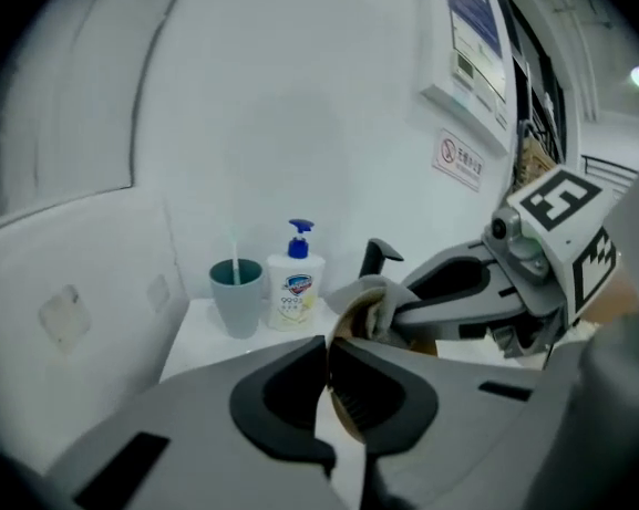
**How far is the surface at (222, 233) from where the picture was taken? [centimetres] Format: JSON**
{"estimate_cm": 32}

**How far is the surface at (237, 204) from where the picture was taken? [centimetres] Format: JSON**
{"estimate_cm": 30}

**How far is the surface at (305, 246) from where the picture was taken? [centimetres] Format: JSON**
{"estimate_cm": 25}

**How far is the surface at (401, 310) from where the picture was taken? [centimetres] Format: JSON**
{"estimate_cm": 12}

**How far is the surface at (339, 142) from where the picture was taken? [centimetres] Format: JSON**
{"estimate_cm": 30}

**How far is the surface at (239, 336) from where the picture was taken? [centimetres] Format: JSON**
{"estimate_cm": 26}

